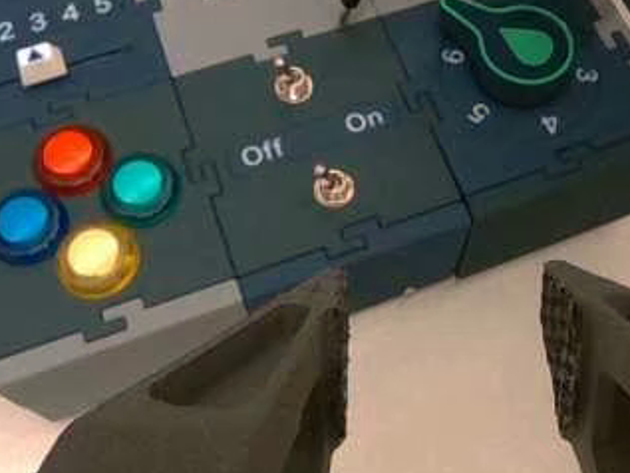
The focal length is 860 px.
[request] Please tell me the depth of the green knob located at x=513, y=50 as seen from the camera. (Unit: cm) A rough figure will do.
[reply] 36 cm.
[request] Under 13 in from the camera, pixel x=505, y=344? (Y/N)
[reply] N.
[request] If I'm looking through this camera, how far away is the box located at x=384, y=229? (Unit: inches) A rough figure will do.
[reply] 14 in.
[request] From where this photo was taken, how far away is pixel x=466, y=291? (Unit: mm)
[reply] 439 mm.
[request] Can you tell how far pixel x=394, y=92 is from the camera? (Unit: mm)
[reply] 383 mm.
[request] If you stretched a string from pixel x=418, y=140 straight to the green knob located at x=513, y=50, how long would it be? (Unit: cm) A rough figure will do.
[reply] 6 cm.
